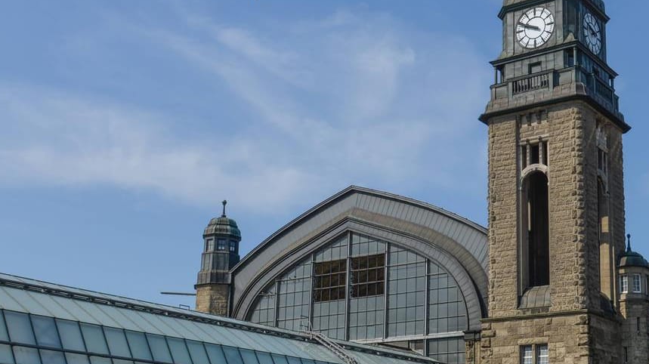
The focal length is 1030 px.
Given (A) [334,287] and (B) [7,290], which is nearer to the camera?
(B) [7,290]

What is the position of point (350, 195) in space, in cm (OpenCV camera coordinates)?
(177, 86, 6695)

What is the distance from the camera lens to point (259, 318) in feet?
231

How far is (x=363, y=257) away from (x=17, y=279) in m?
30.4

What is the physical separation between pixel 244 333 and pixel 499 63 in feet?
77.4

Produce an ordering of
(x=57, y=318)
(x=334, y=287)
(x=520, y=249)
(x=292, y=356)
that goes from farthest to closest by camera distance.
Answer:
(x=334, y=287)
(x=520, y=249)
(x=292, y=356)
(x=57, y=318)

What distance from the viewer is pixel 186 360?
39068mm

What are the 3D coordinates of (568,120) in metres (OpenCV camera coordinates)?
(13.17, -3.36, 54.44)

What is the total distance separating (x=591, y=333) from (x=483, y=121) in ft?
46.0

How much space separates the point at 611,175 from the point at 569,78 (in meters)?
6.30

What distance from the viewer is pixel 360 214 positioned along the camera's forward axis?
6595 cm

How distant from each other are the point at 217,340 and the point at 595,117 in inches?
1029

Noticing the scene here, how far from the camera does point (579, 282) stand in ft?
170

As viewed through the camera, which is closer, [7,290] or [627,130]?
[7,290]

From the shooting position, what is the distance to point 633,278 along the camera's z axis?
5468cm

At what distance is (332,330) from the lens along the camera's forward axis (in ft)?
216

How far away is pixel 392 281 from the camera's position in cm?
6403

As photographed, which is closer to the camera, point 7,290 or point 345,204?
point 7,290

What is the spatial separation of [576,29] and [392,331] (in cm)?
2134

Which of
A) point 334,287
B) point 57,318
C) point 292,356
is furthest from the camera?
point 334,287

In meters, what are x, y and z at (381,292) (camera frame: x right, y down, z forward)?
(3.58, 6.95, 64.28)

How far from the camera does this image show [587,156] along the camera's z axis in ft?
178

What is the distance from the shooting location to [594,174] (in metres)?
54.9
